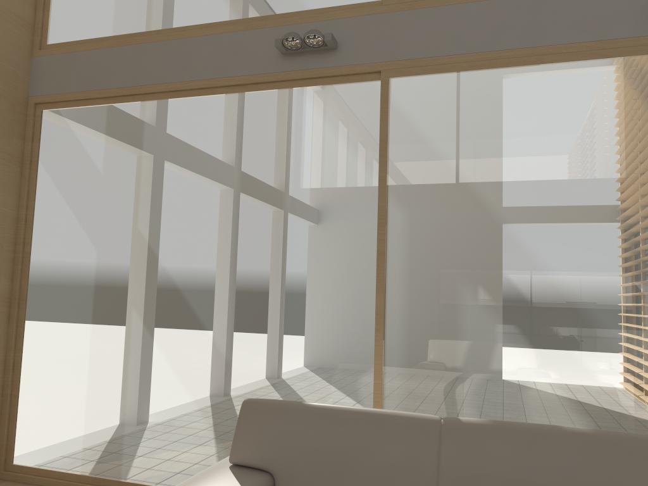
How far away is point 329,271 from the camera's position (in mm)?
3305

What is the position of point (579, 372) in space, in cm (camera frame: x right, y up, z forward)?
(128, -65, 282)

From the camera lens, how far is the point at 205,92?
3686mm

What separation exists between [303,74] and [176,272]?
1486 millimetres

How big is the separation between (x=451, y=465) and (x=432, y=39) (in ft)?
7.54

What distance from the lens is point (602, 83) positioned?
293 centimetres

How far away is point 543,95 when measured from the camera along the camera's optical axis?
3015 millimetres

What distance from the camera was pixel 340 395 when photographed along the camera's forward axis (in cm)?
321

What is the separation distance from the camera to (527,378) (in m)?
2.89

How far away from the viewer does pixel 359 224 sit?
10.8 ft

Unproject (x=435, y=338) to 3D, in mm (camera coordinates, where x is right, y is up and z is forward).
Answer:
(608, -518, 3055)

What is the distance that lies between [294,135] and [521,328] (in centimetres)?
173

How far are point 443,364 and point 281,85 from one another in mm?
1950

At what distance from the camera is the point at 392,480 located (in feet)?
7.11

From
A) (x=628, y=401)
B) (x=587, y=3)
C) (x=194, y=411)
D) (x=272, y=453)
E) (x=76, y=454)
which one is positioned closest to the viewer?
(x=272, y=453)

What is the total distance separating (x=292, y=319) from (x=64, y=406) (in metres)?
1.74

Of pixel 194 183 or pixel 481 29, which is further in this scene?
pixel 194 183

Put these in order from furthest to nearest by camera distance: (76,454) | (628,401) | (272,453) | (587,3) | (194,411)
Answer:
(76,454) > (194,411) > (587,3) > (628,401) > (272,453)

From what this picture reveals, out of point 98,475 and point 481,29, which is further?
point 98,475

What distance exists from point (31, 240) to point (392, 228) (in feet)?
8.55

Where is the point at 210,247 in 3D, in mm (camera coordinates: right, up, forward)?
(-721, -26, 3561)

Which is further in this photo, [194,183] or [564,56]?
[194,183]

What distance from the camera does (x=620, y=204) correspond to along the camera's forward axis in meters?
2.85
